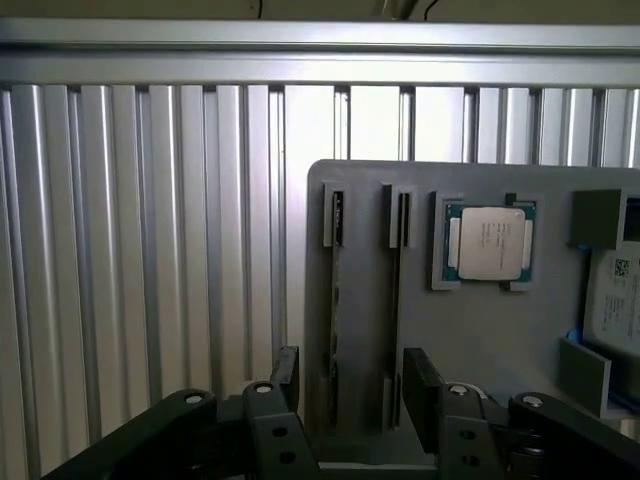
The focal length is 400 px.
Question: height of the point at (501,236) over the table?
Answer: 2.2 centimetres

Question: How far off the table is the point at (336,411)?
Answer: 1.5 centimetres

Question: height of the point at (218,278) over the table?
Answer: 0.0 centimetres

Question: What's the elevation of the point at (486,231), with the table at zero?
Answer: 2.2 centimetres

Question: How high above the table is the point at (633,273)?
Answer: 4.7 centimetres

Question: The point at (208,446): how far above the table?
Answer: 15.4 centimetres

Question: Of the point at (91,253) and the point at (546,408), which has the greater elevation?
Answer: The point at (546,408)

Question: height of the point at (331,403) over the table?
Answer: 1.8 centimetres

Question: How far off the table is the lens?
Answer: 24.5 centimetres

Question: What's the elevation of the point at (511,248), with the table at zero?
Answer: 2.2 centimetres

